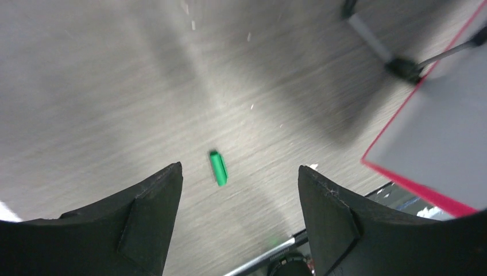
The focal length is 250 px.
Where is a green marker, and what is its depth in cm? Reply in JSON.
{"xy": [217, 160], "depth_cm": 28.7}
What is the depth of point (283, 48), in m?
0.265
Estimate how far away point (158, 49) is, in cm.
23.2
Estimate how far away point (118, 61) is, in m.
0.227
